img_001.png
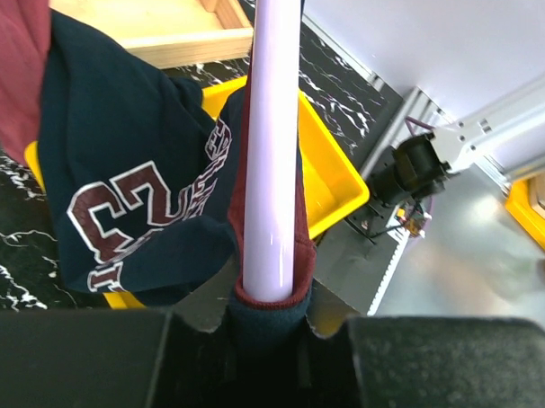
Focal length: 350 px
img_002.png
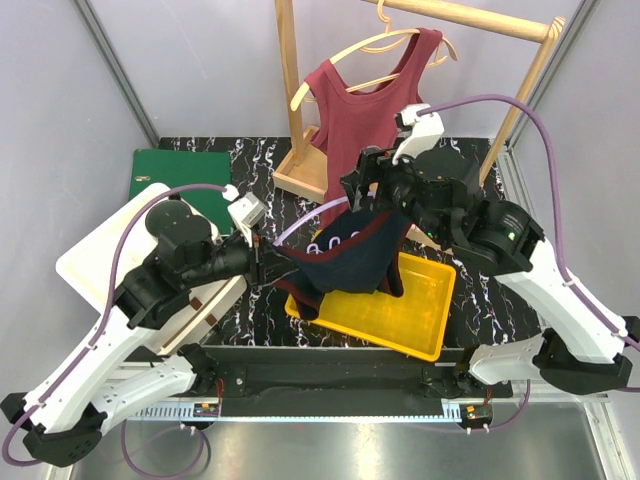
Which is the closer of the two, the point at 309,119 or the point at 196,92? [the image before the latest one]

The point at 196,92

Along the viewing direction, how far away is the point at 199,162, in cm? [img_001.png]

Approximately 40.9 cm

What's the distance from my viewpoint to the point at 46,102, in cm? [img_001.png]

Approximately 36.3 cm

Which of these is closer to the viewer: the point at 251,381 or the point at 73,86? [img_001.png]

The point at 251,381

